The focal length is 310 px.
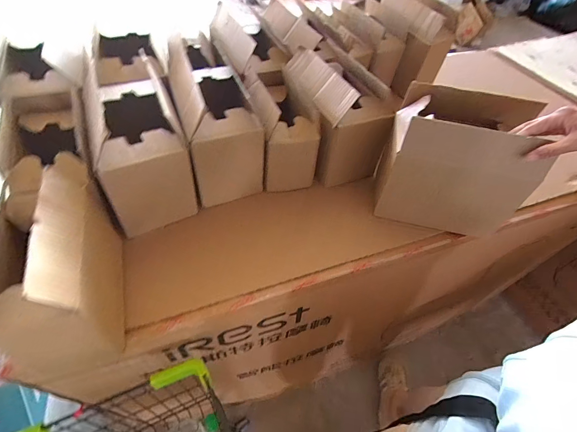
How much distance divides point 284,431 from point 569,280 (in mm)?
1222

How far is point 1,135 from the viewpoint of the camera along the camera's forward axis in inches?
17.25

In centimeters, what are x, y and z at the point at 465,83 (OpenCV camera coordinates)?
(72.8, -54.7, 126.9)

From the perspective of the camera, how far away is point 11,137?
1.469ft

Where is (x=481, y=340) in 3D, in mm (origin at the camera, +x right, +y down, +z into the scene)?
(787, 507, 1260)

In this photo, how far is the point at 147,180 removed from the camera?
0.48 m

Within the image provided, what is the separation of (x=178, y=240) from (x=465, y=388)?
511mm

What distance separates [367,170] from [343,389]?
2.876ft

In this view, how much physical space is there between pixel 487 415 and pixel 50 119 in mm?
761

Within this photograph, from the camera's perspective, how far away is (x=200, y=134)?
1.640 feet

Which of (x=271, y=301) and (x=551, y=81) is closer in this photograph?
(x=271, y=301)

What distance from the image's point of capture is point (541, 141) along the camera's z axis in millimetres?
439

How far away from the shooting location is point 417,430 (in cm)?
40.1

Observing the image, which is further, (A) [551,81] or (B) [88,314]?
(A) [551,81]

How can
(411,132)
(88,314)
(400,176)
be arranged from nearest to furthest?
(88,314), (411,132), (400,176)

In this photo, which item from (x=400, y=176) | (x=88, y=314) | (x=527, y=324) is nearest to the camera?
(x=88, y=314)

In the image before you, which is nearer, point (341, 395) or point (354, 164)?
point (354, 164)

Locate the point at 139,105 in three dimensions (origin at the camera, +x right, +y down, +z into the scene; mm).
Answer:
(-280, -208, 579)

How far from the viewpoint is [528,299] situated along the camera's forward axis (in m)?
1.30

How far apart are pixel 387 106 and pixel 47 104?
2.015 ft

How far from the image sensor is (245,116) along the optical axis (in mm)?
537

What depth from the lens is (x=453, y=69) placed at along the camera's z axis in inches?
46.18

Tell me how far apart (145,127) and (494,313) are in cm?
149.6
